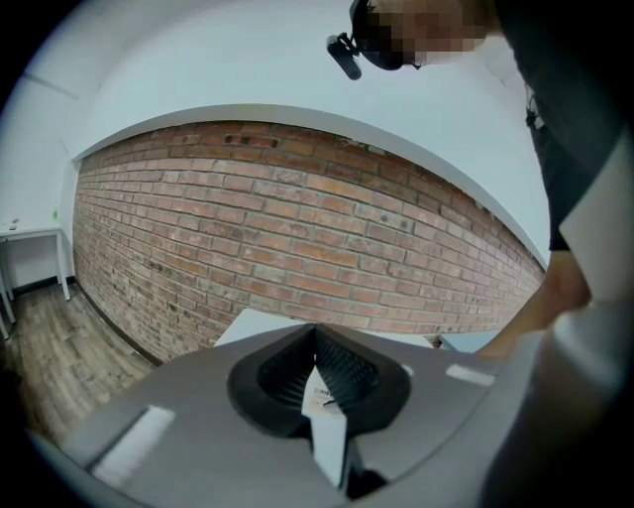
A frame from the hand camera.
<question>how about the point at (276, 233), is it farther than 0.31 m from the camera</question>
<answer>yes</answer>
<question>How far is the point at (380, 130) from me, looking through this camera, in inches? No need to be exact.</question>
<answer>13</answer>
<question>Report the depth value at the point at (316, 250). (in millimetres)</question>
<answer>503</answer>
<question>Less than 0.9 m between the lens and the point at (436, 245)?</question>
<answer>yes</answer>
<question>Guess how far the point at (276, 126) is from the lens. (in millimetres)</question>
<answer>438</answer>
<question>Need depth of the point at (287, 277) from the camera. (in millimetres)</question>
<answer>514</answer>
